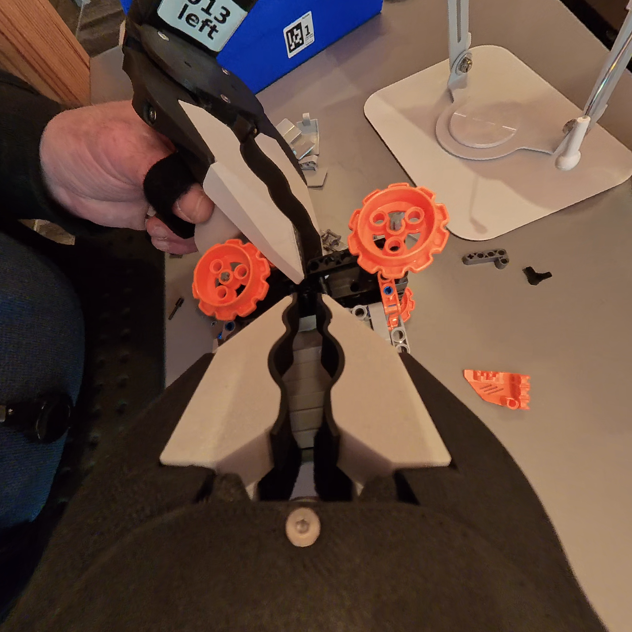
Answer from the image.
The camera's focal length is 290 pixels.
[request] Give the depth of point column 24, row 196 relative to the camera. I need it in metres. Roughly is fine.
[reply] Somewhere near 0.20m.
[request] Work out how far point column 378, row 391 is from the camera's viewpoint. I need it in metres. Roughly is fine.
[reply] Close to 0.08m.
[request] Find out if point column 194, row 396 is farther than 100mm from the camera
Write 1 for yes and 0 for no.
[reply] 0
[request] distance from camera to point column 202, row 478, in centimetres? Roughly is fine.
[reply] Roughly 6cm from the viewpoint.
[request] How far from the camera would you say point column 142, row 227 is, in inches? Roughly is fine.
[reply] I'd estimate 9in.
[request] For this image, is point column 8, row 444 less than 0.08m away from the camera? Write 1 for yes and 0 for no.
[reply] 0
